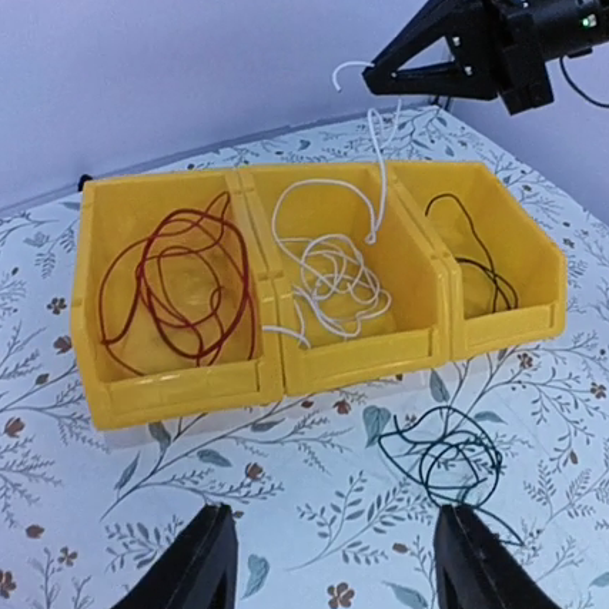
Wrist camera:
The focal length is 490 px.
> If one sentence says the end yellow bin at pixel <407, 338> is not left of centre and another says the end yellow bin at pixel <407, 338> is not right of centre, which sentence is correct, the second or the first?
the first
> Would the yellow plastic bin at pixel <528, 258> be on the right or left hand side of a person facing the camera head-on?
left
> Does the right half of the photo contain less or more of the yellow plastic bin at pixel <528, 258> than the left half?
more
